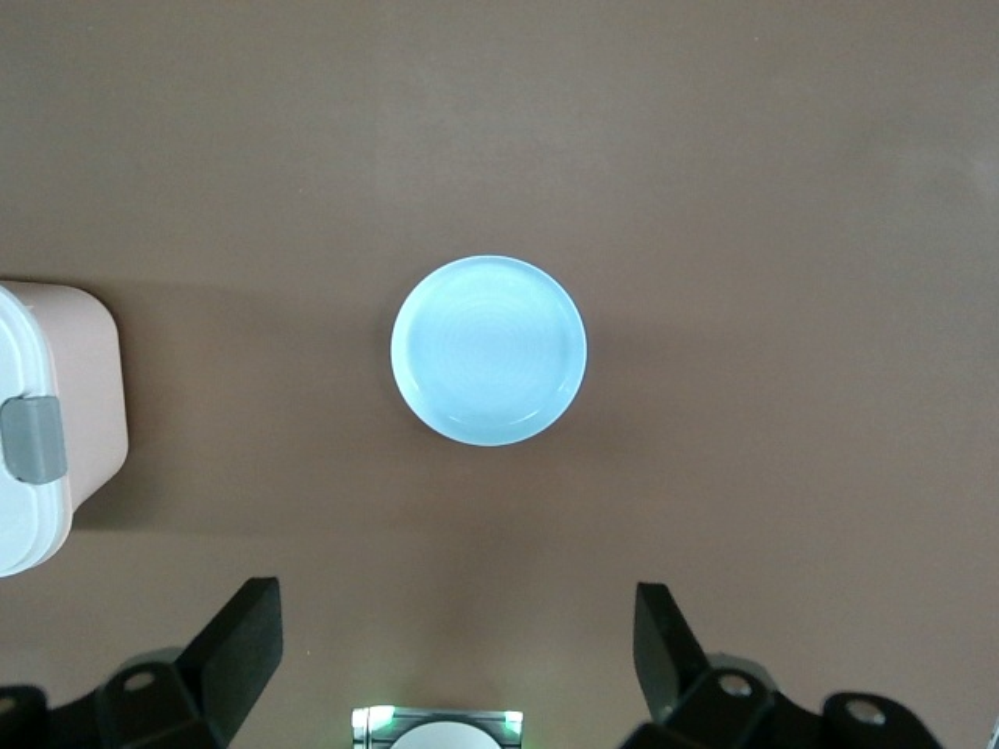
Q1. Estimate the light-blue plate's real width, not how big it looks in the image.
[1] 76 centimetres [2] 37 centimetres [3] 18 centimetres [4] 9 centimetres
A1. 3

